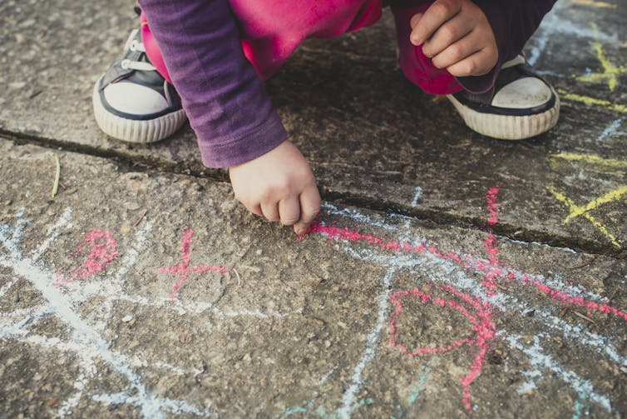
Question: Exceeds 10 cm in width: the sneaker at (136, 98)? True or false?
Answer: False

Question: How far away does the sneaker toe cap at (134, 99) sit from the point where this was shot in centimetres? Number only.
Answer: 65.4

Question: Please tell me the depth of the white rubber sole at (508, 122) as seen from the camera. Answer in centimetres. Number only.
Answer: 65.0

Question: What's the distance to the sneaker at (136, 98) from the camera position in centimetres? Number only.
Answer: 65.4

